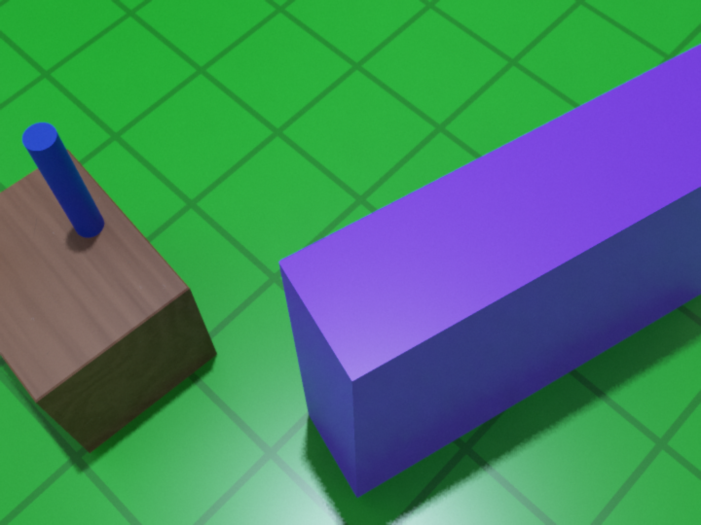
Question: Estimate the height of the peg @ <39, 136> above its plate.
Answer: 4.5 centimetres.

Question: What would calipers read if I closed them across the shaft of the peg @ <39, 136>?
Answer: 0.9 centimetres.

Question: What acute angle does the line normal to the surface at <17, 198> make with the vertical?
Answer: 0°.

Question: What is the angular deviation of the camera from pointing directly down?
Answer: 27°.

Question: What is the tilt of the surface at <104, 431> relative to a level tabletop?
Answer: 90°.

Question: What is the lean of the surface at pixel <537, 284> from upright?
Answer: 0°.

